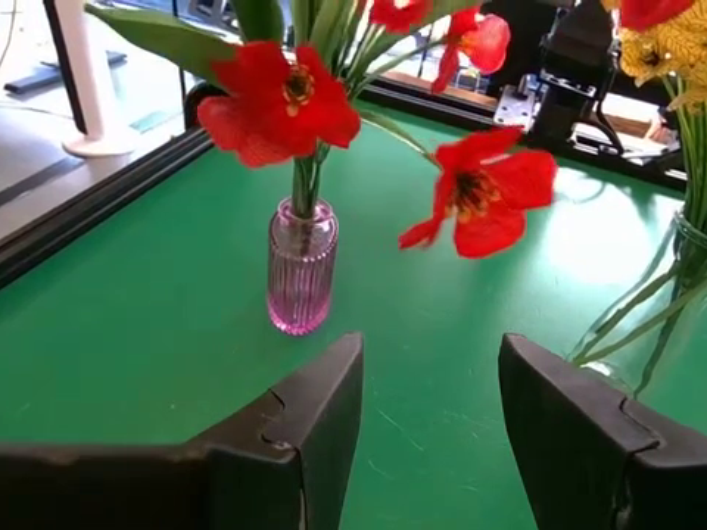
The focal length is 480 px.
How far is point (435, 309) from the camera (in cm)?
36.7
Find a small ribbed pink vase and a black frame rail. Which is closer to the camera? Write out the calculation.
Small ribbed pink vase: at (301, 268), depth: about 29.4 cm
Black frame rail: at (145, 174), depth: about 42.4 cm
Compare the depths: 29.4 < 42.4
Answer: small ribbed pink vase
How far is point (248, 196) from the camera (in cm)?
44.4
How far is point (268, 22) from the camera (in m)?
0.161
